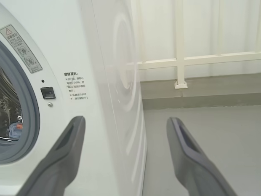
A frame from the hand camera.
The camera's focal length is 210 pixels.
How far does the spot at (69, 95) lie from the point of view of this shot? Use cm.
Roughly 31.2 centimetres from the viewpoint.
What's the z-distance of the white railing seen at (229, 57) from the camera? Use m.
I'd say 1.017 metres.
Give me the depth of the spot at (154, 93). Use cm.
110.0 centimetres from the camera.
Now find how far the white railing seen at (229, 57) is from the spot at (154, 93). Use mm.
Roughly 403 millimetres.
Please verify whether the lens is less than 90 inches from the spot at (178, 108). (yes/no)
yes
